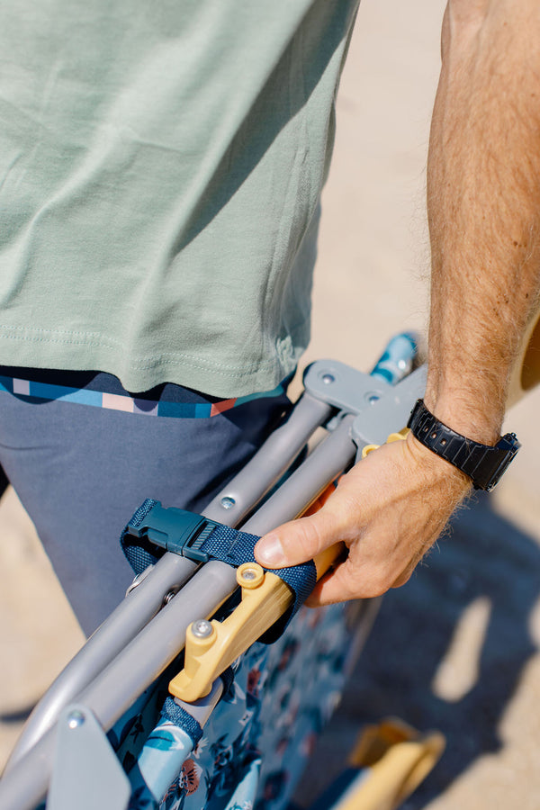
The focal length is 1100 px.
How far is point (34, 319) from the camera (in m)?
0.76
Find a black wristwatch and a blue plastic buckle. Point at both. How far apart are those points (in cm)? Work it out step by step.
Black wristwatch: at (463, 448), depth ≈ 77.1 cm
Blue plastic buckle: at (175, 531), depth ≈ 74.3 cm
Difference across the image ≈ 20.7 cm
Depth difference = 77.1 - 74.3 = 2.8 cm
Distance = √(difference across the image² + depth difference²) = √(20.7² + 2.8²) = 20.9 cm
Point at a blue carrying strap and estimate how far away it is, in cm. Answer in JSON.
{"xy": [204, 548], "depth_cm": 73.8}
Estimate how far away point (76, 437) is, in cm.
81.8
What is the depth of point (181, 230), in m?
0.74
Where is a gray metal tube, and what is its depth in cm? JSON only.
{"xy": [172, 570], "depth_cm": 73.9}
